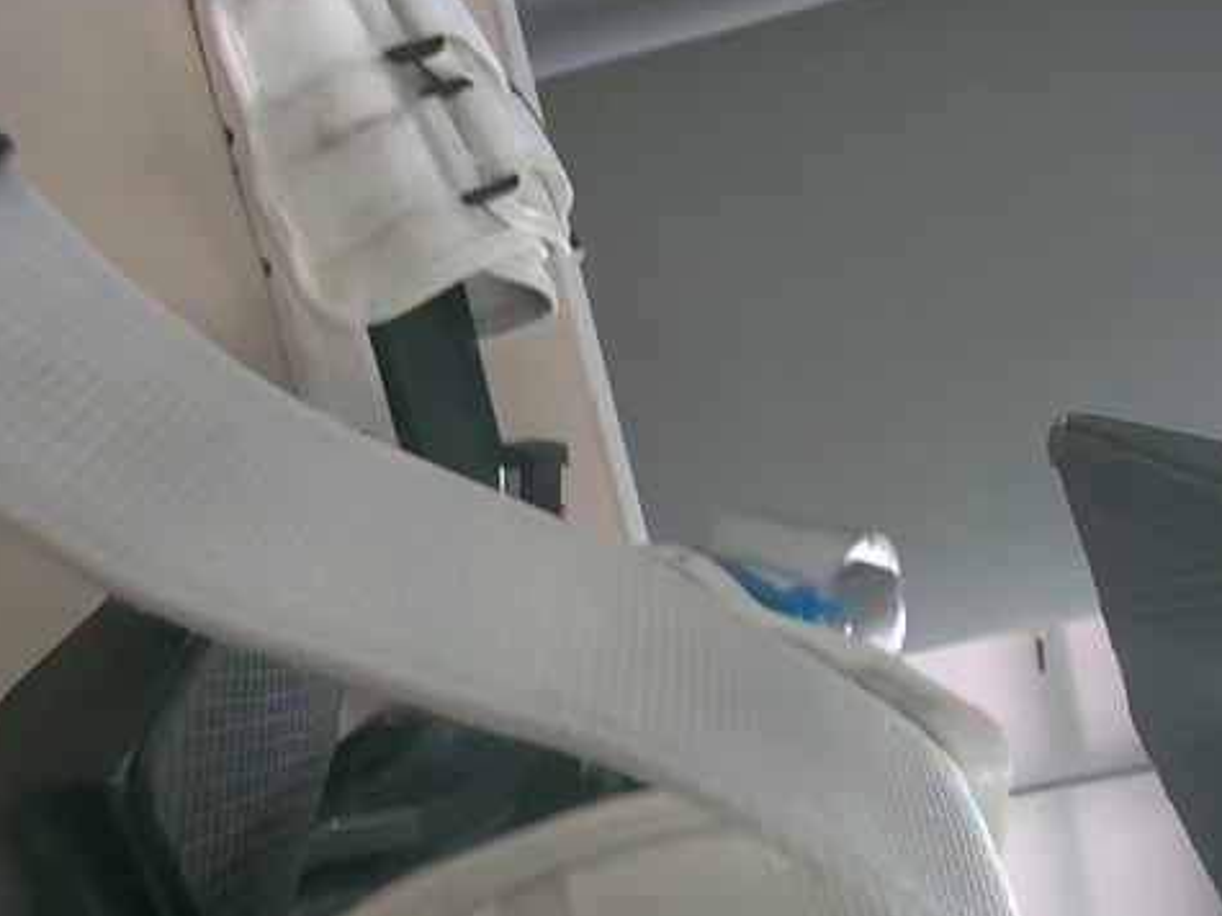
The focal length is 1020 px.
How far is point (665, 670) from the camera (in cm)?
6.9
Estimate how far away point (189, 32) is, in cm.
25.8
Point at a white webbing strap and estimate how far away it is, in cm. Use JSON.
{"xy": [572, 665], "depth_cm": 6.8}
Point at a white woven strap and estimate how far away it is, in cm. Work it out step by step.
Position in the image: (389, 132)
Opposite edges: (250, 173), (497, 64)
Span in the image = sqrt((497 - 250)**2 + (173 - 64)**2) = 270 px
Actual span ~ 7.4 cm
Depth = focal length * actual span / span in the image = 1020 * 7.4 / 270 = 28.0 cm
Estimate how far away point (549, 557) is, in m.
0.073
